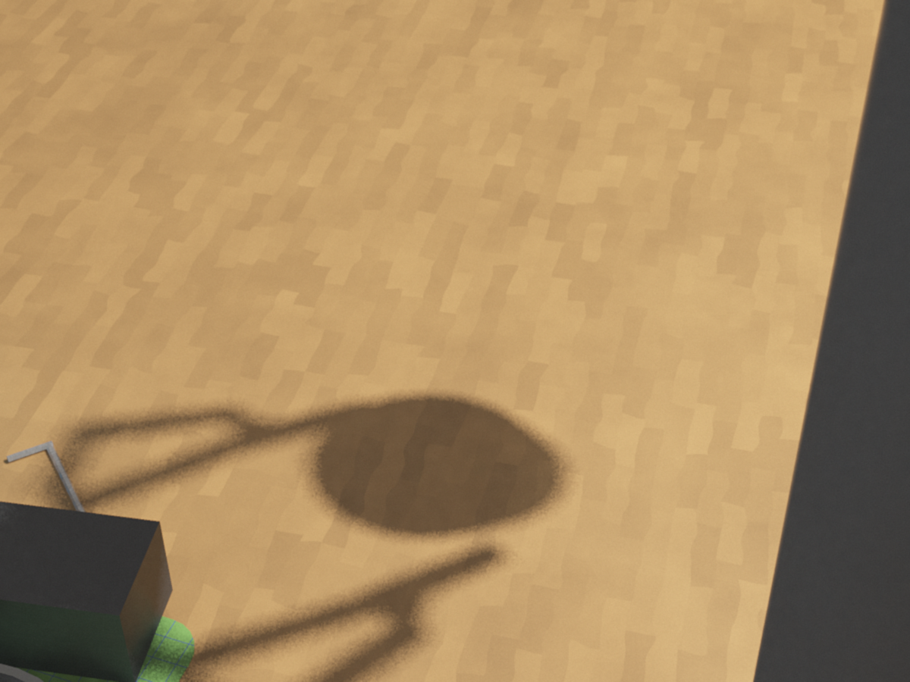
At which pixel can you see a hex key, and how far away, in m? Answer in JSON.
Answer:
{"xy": [58, 466], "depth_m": 0.677}

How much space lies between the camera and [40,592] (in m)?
0.571

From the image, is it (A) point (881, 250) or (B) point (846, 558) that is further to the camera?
(B) point (846, 558)

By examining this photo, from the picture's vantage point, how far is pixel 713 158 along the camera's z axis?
0.868m

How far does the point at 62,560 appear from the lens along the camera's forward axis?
1.914ft

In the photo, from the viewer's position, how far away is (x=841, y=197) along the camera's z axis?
0.839 metres

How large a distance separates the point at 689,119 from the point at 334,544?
1.265 feet

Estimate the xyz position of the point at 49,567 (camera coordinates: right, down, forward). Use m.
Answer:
(-0.155, 0.087, 0.581)

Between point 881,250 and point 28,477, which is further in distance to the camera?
point 28,477

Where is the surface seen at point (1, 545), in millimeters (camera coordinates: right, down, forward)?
(-176, 80, 589)

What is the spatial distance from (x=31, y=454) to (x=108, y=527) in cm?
10.7

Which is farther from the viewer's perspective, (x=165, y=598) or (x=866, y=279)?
(x=165, y=598)

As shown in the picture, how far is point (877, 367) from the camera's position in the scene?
6.93 inches

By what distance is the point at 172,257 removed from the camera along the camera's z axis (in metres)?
0.799

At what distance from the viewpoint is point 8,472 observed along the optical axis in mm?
679

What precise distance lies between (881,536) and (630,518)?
1.528ft

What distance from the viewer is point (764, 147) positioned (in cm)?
87.7

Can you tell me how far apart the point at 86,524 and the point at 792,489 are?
428 mm
